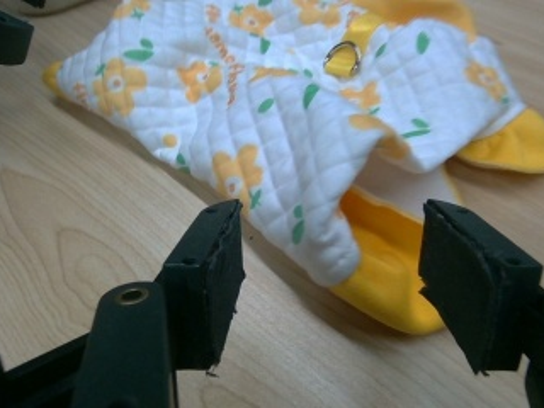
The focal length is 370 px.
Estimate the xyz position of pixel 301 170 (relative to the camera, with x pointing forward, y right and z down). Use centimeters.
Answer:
(13.4, 1.1, -1.2)

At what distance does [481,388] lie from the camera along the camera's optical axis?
0.395ft

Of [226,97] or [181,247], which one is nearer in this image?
[181,247]

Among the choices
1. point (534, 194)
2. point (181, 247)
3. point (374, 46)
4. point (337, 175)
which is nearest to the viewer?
point (181, 247)

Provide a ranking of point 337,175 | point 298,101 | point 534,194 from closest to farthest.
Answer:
point 337,175, point 298,101, point 534,194

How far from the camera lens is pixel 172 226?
0.17m

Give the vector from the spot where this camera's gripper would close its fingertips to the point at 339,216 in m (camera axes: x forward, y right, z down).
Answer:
(0.015, 0.006, -0.002)

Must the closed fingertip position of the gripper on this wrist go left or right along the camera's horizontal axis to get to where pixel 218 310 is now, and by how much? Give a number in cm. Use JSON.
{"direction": "left", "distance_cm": 2.8}

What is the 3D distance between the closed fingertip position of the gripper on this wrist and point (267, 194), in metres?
0.04

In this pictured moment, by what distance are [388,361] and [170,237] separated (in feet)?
0.34

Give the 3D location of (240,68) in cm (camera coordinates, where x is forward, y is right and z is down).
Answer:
(19.2, -1.6, -7.0)

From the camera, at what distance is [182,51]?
204mm

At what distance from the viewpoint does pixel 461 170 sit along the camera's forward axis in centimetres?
17.8

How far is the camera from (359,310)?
141 mm

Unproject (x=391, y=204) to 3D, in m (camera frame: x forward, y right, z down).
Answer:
(0.145, 0.048, 0.000)

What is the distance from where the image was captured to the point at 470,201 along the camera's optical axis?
0.547ft

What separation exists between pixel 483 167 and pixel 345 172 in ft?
0.31

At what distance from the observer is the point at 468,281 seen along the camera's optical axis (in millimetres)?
74

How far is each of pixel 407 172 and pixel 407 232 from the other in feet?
0.09

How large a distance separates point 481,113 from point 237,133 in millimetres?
112

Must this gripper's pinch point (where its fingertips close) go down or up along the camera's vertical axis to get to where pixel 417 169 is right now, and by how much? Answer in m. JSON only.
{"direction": "up", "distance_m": 0.021}

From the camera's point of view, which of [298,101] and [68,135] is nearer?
[298,101]

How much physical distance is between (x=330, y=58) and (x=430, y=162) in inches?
3.69

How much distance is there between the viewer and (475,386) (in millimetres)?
121

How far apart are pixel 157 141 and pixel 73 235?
0.06 metres

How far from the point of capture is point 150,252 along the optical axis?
0.16 metres

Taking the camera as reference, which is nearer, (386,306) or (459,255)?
(459,255)
